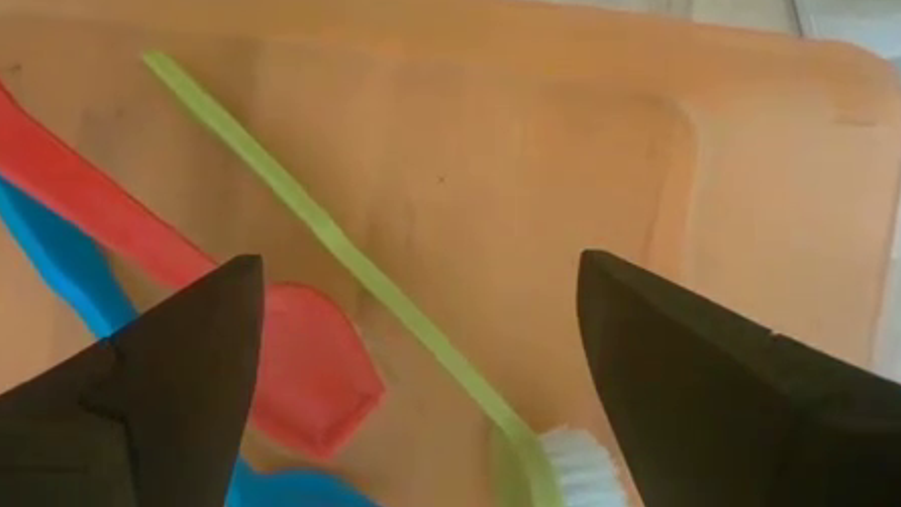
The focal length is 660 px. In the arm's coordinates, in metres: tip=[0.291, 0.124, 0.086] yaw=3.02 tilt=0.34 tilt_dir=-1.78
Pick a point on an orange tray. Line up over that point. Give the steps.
Orange tray: pixel (734, 205)
Spot straight below the gripper: (389, 220)
Error right in the picture ≈ 0.114 m
Error up in the picture ≈ 0.004 m
Picture right, in the arm's axes = (cos(yaw), sin(yaw)) = (cos(3.02), sin(3.02)) = (-0.993, 0.121)
Picture up, in the arm's axes = (-sin(yaw), cos(yaw)) = (-0.121, -0.993)
Move = error right × picture right + error up × picture up = 0.114 × (-0.993, 0.121) + 0.004 × (-0.121, -0.993) = (-0.114, 0.010) m
New position = tip + move = (0.291, 0.124) + (-0.114, 0.010) = (0.177, 0.134) m
Length of the move = √((-0.114)² + 0.010²) = 0.114 m
Already lined up (within 0.02 m)? 0.114 ≥ 0.02, so no
